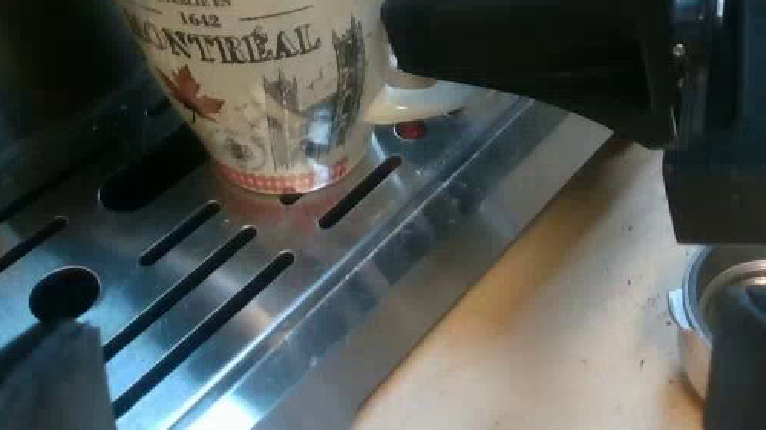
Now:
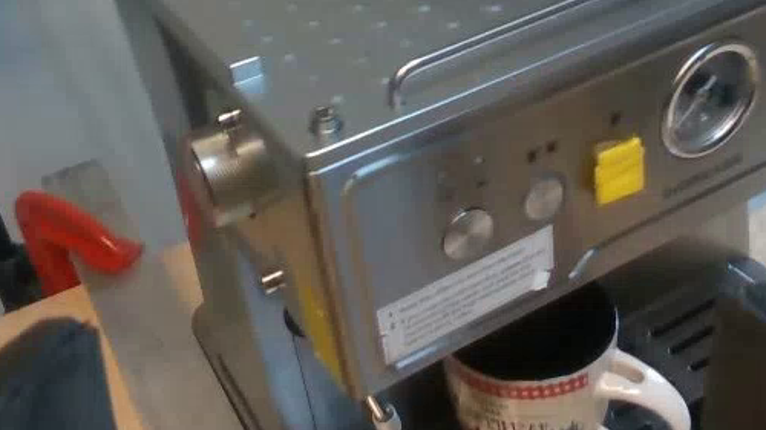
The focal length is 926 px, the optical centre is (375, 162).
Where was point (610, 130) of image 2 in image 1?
out of view
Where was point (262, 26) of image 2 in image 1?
out of view
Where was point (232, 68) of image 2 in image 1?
out of view
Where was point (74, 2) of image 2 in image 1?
out of view
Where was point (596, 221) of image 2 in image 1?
out of view
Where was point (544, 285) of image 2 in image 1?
out of view
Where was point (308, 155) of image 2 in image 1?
out of view
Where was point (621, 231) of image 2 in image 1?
out of view
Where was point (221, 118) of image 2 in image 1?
out of view
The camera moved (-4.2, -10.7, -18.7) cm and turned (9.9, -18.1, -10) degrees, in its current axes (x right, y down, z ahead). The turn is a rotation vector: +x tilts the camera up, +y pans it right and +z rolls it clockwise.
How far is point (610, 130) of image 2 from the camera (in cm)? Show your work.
Match in image 1: out of view, so can't triangulate
Depth by eye ≈ 29.7 cm
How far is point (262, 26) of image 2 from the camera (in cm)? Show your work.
Match in image 1: out of view, so can't triangulate
Depth by eye ≈ 31.0 cm
